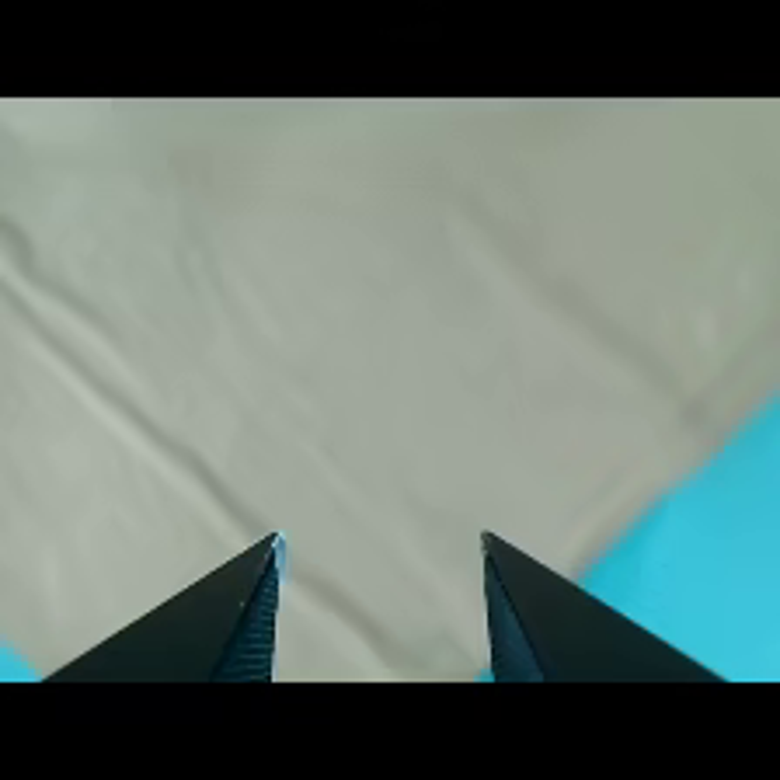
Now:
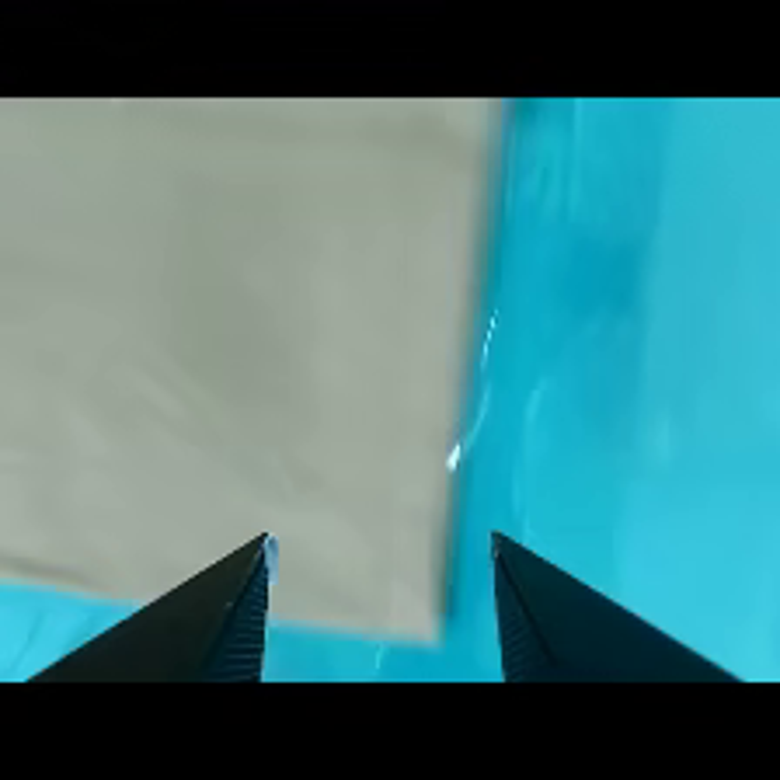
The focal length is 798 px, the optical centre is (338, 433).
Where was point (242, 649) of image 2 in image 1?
on the gripper
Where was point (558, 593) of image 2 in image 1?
on the gripper
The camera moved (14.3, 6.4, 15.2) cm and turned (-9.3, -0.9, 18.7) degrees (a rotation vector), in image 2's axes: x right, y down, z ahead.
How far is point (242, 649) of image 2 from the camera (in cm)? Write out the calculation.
Match in image 1: it moves with the camera, so can't triangulate
Depth by eye ≈ 14.4 cm
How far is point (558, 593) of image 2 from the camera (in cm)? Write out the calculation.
Match in image 1: it moves with the camera, so can't triangulate
Depth by eye ≈ 13.2 cm
